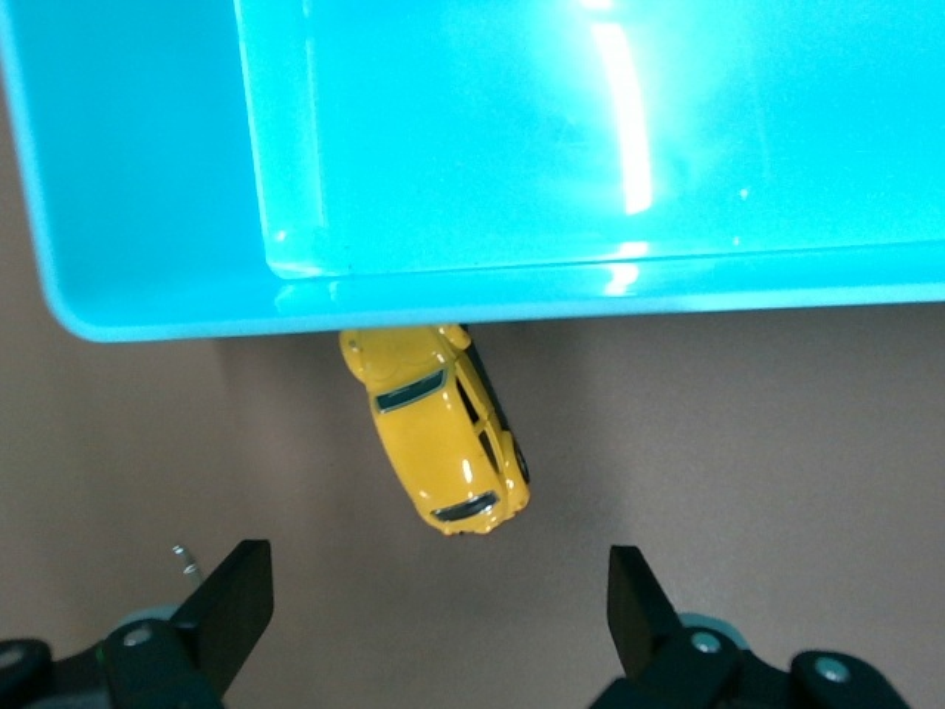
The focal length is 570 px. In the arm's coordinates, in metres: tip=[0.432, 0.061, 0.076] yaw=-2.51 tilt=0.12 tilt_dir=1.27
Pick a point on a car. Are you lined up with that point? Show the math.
Car: pixel (451, 446)
Spot straight below the gripper: (463, 502)
Offset right in the image ≈ -0.003 m
Offset up in the image ≈ 0.022 m
Image right, in the arm's axes = (cos(yaw), sin(yaw)) = (cos(-2.51), sin(-2.51)) = (-0.807, -0.590)
Image up, in the arm's axes = (-sin(yaw), cos(yaw)) = (0.590, -0.807)
Move = offset right × image right + offset up × image up = -0.003 × (-0.807, -0.590) + 0.022 × (0.590, -0.807) = (0.015, -0.016) m
Target = tip + move = (0.432, 0.061) + (0.015, -0.016) = (0.447, 0.045) m
Distance to move = √(0.015² + (-0.016)²) = 0.022 m
Lined up (within 0.02 m)? 0.022 ≥ 0.02, so no
